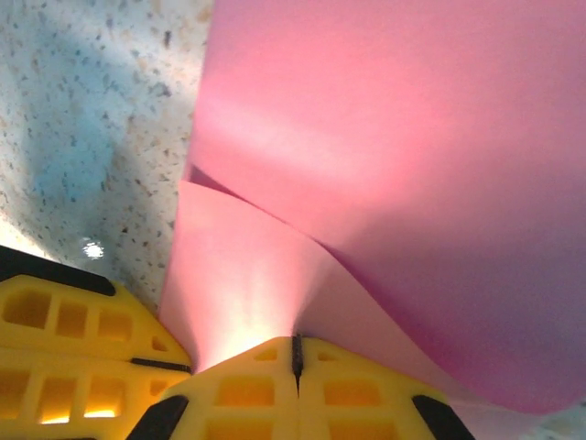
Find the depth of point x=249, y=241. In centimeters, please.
9.1 cm

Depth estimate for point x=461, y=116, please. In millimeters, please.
60 mm

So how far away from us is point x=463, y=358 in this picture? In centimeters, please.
7.4 cm

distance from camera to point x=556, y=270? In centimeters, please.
6.1 cm

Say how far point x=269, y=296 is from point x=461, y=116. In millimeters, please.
61 mm

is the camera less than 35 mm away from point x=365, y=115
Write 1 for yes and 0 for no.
0

